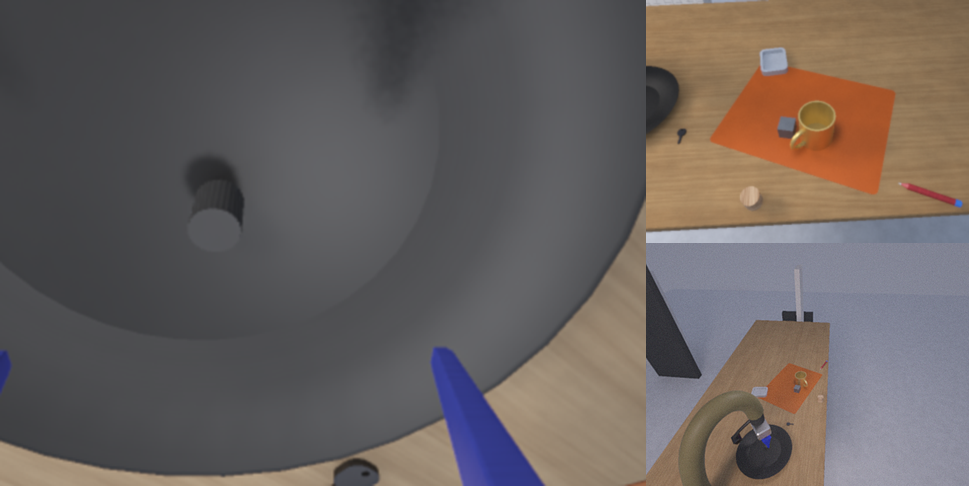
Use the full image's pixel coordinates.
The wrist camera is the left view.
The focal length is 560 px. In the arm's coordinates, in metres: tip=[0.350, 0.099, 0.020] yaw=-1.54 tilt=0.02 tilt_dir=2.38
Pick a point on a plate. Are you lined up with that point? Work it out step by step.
Plate: pixel (156, 21)
Spot straight below the gripper: (239, 229)
Error right in the picture ≈ -0.021 m
Error up in the picture ≈ 0.056 m
Picture right, in the arm's axes = (cos(yaw), sin(yaw)) = (cos(-1.54), sin(-1.54)) = (0.031, -1.000)
Picture up, in the arm's axes = (-sin(yaw), cos(yaw)) = (1.000, 0.031)
Move = error right × picture right + error up × picture up = -0.021 × (0.031, -1.000) + 0.056 × (1.000, 0.031) = (0.055, 0.023) m
Goal = tip + move = (0.350, 0.099) + (0.055, 0.023) = (0.405, 0.122) m
Distance to move = √(0.055² + 0.023²) = 0.060 m
Lined up (within 0.02 m)? 0.060 ≥ 0.02, so no
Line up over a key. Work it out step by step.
Key: pixel (348, 479)
Spot straight below the gripper: (239, 229)
Error right in the picture ≈ 0.044 m
Error up in the picture ≈ -0.150 m
Picture right, in the arm's axes = (cos(yaw), sin(yaw)) = (cos(-1.54), sin(-1.54)) = (0.031, -1.000)
Picture up, in the arm's axes = (-sin(yaw), cos(yaw)) = (1.000, 0.031)
Move = error right × picture right + error up × picture up = 0.044 × (0.031, -1.000) + (-0.150) × (1.000, 0.031) = (-0.149, -0.049) m
Goal = tip + move = (0.350, 0.099) + (-0.149, -0.049) = (0.201, 0.050) m
Distance to move = √((-0.149)² + (-0.049)²) = 0.157 m
Lined up before the move (within 0.02 m)? 0.157 ≥ 0.02, so no
